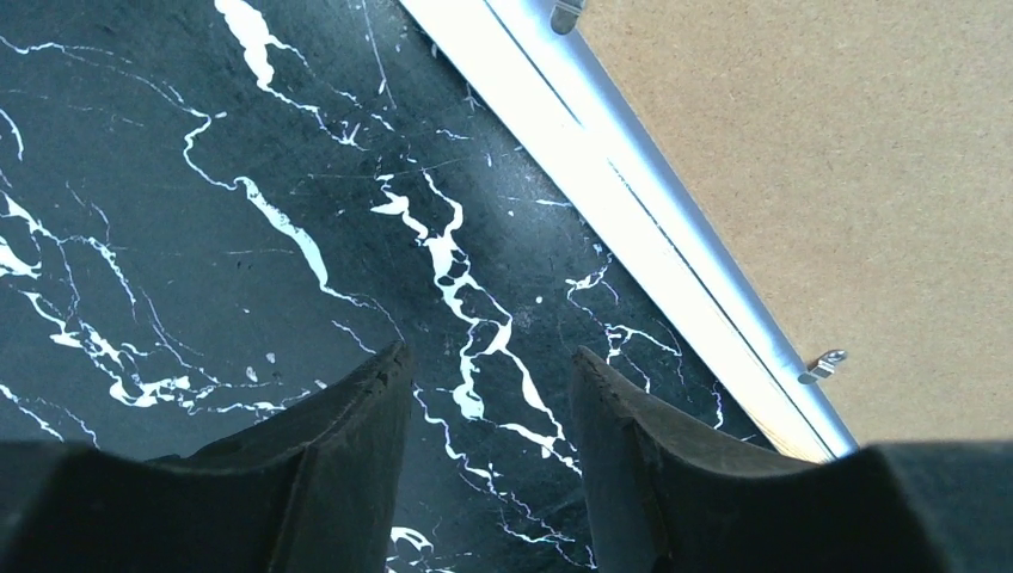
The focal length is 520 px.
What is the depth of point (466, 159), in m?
0.186
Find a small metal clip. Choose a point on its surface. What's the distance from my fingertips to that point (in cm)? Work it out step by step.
Where the fingertips would meet: at (488, 353), depth ≈ 14.9 cm
Small metal clip: at (821, 370), depth ≈ 21.9 cm
Forward = object depth - fingertip depth = 21.9 - 14.9 = 7.0 cm
Right of the fingertips ≈ 14.1 cm
Down from the fingertips ≈ 1.6 cm
Distance = √(forward² + right² + down²) = √(7.0² + 14.1² + 1.6²) = 15.8 cm
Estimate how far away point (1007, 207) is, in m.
0.170
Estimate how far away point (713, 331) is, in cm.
21.5
